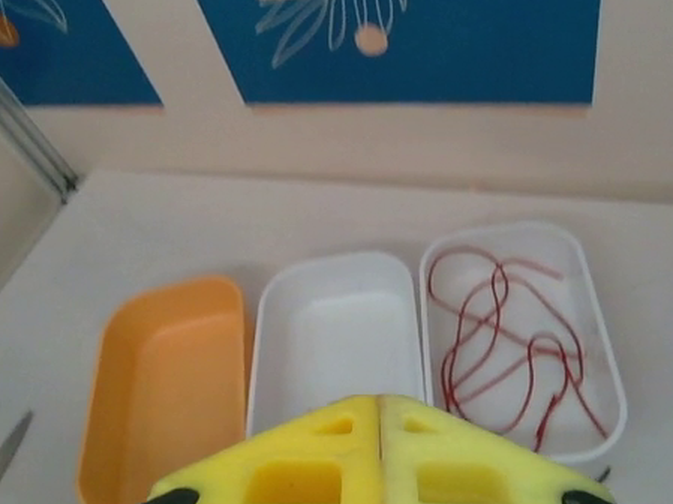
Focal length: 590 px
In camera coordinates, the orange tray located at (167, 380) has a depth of 675 millimeters.
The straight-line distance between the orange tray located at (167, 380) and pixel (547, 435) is 405 millimeters.
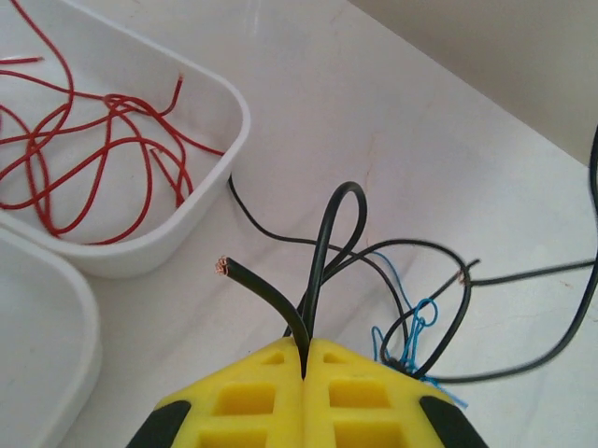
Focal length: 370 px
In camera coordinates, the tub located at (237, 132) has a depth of 263 millimeters.
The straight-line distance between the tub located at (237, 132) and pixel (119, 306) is 141 millimeters.
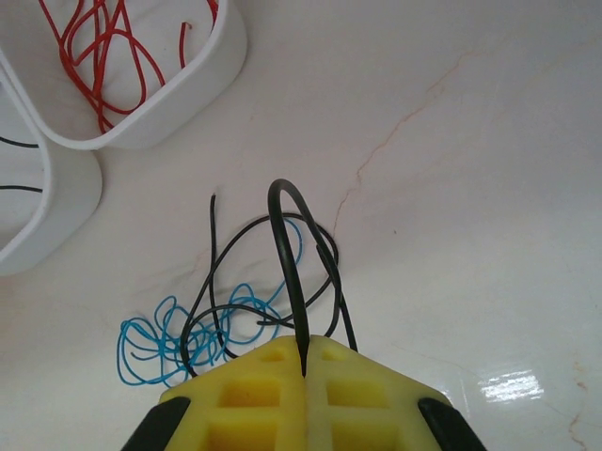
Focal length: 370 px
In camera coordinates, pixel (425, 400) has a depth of 63 millimeters.
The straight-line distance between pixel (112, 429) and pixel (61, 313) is 111 millimeters.
